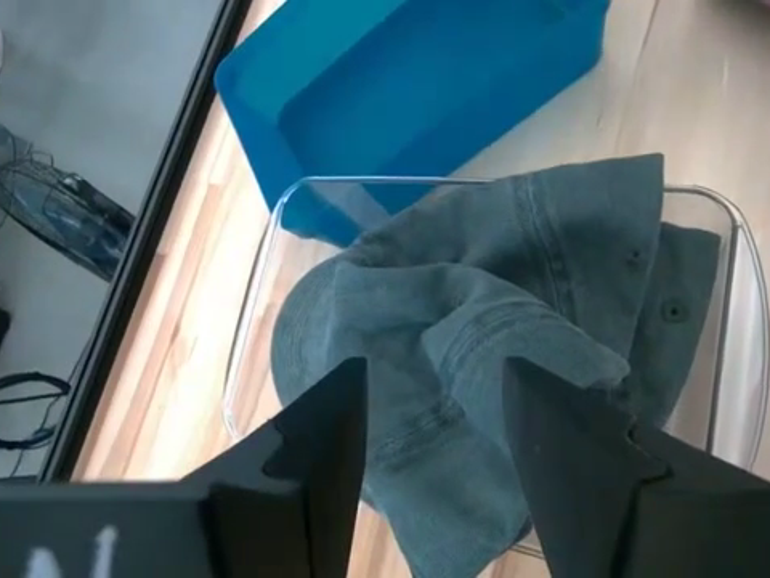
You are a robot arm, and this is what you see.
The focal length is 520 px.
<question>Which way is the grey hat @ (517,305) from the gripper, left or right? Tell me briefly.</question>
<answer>Right, judging by the image.</answer>
